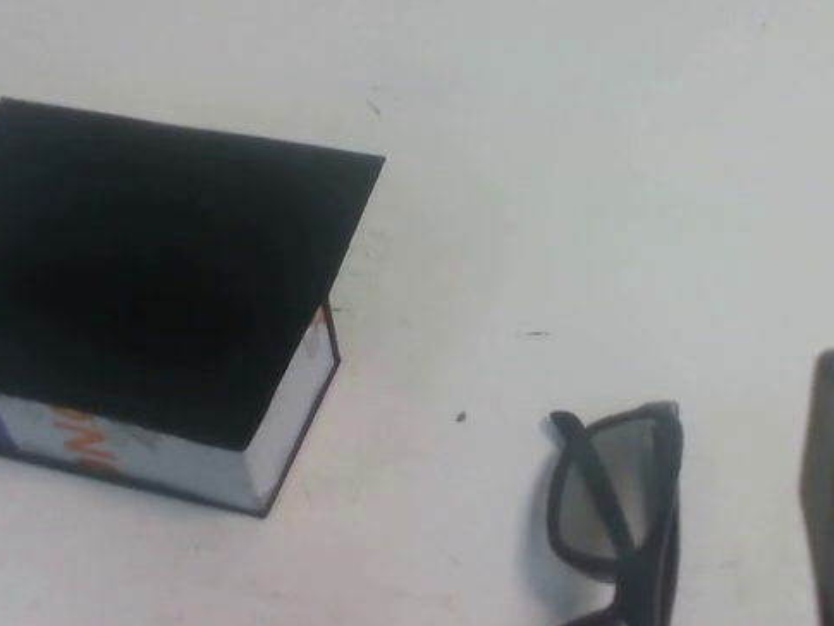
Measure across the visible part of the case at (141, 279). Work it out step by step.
Actual size: about 14.0 cm
Edges: (98, 474), (176, 125)
Size in pixels = sqrt((176 - 98)^2 + (474 - 125)^2) = 358 px
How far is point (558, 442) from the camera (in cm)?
36.4
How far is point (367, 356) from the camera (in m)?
0.39
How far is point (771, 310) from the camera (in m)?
0.41
